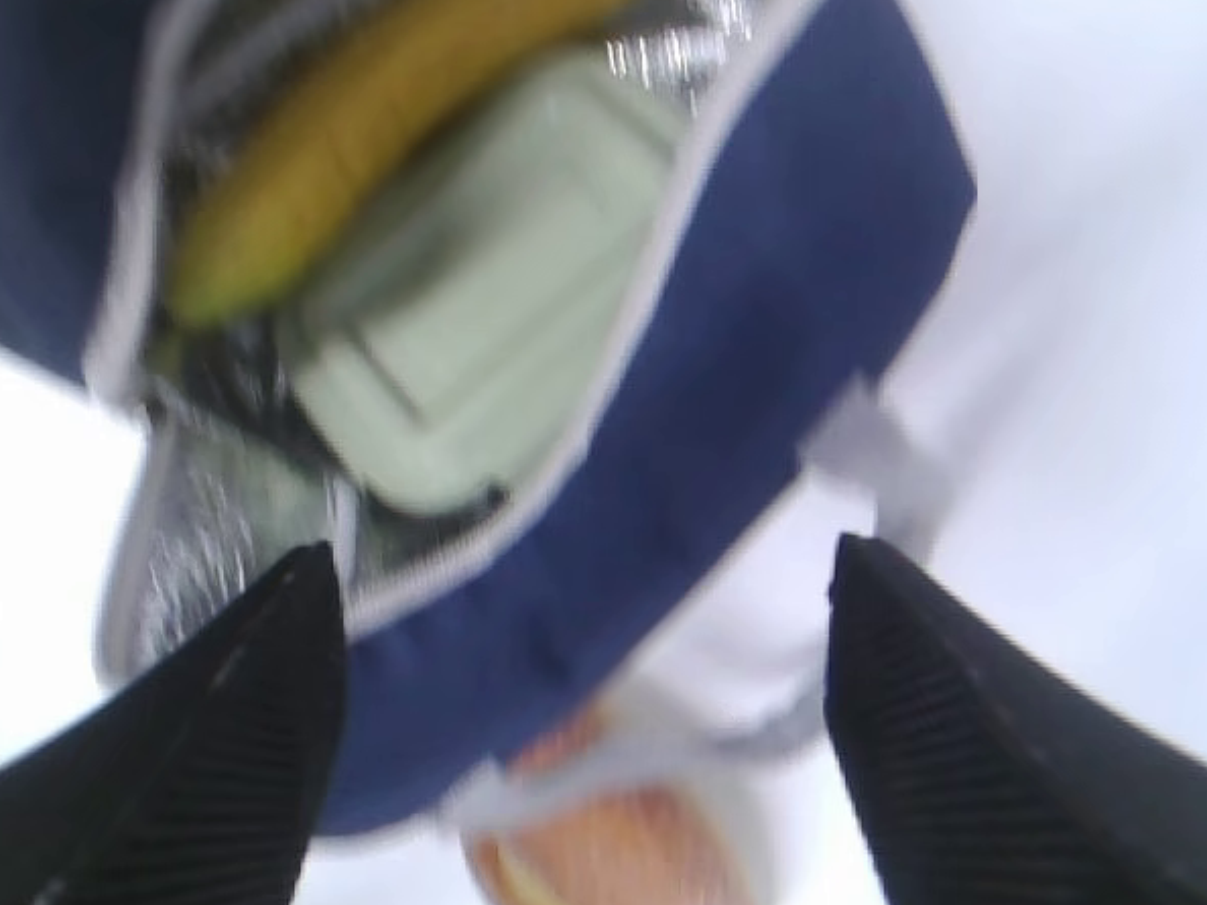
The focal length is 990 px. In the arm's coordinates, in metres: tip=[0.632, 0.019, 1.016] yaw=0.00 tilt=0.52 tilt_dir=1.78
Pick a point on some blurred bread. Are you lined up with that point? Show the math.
Blurred bread: at (628, 855)
Going straight down, the gripper lands at: (634, 548)
Gap right in the image ≈ -0.006 m
Gap up in the image ≈ -0.089 m
Image right, in the arm's axes = (cos(yaw), sin(yaw)) = (cos(0.00), sin(0.00)) = (1.000, 0.000)
Image up, in the arm's axes = (-sin(yaw), cos(yaw)) = (0.000, 1.000)
Move = gap right × image right + gap up × image up = -0.006 × (1.000, 0.000) + (-0.089) × (0.000, 1.000) = (-0.006, -0.089) m
New position = tip + move = (0.632, 0.019) + (-0.006, -0.089) = (0.626, -0.070) m
Distance to move = √((-0.006)² + (-0.089)²) = 0.089 m
Lined up (within 0.02 m)? 0.089 ≥ 0.02, so no
